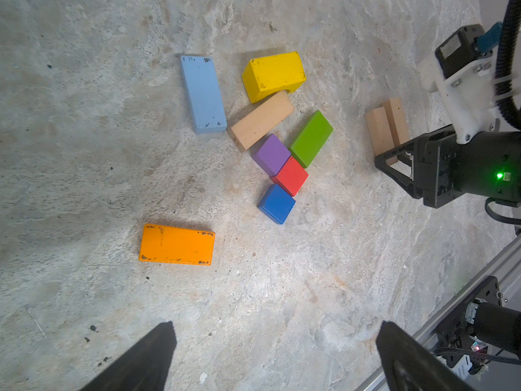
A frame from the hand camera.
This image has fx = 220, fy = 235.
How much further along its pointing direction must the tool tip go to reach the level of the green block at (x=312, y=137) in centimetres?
Looks like 19.6 cm.
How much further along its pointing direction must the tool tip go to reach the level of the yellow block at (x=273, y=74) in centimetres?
Looks like 18.7 cm.
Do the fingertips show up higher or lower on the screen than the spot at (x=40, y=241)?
In the frame, the fingertips appear lower than the spot at (x=40, y=241).
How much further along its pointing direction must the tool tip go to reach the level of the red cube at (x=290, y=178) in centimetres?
Looks like 16.4 cm.
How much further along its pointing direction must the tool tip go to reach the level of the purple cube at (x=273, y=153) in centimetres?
Looks like 16.7 cm.
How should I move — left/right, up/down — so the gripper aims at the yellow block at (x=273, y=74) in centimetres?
Just 0.0 cm to the left and 10.2 cm up.
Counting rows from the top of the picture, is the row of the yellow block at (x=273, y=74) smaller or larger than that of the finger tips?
The row number is smaller for the yellow block at (x=273, y=74).
